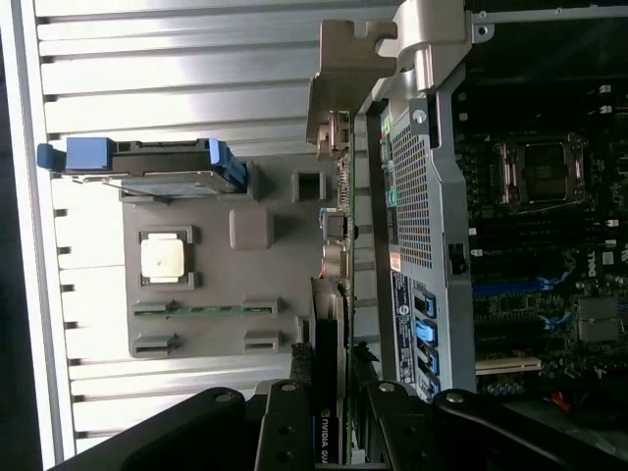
Guess how far point (273,62) is from the lens. Use cm. Reply in plain English.
Answer:
Point (273,62) has a depth from the camera of 40.9 centimeters.
the camera and point (89,134) more than 80 centimeters apart?
Answer:
nope
camera to point (233,53) distance pls
Use cm. Reply in plain English.
Answer:
Along the camera's viewing axis, point (233,53) is 40.8 centimeters out.
